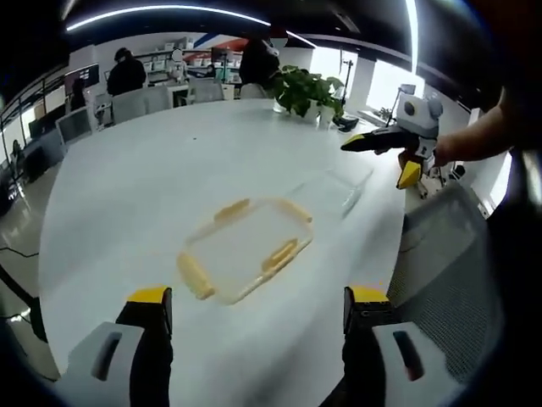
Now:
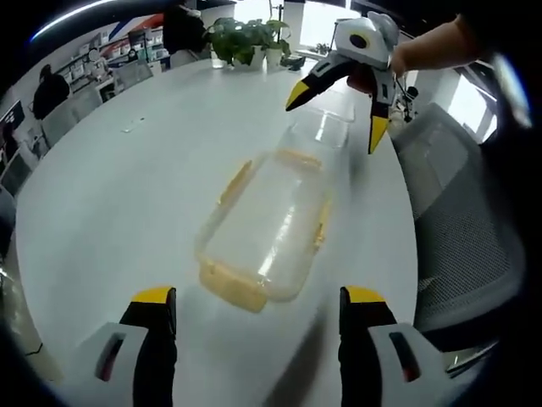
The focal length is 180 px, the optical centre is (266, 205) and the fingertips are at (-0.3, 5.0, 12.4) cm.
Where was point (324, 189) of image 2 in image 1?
[299, 238]
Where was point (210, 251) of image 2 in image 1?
[194, 249]
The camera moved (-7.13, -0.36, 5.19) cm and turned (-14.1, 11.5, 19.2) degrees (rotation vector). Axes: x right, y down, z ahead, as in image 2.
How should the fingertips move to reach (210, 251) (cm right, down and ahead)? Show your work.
In image 1: (194, 249)
Lens distortion: too large to triangulate
Depth ≈ 16.4 cm
Right of the camera ≈ -5.4 cm
Down from the camera ≈ 4.4 cm
Offset = (right, down, depth) − fingertips = (-5.4, 4.4, 16.4) − (-0.3, 5.0, 12.4) = (-5.1, -0.6, 4.0) cm
Between the fingers? no
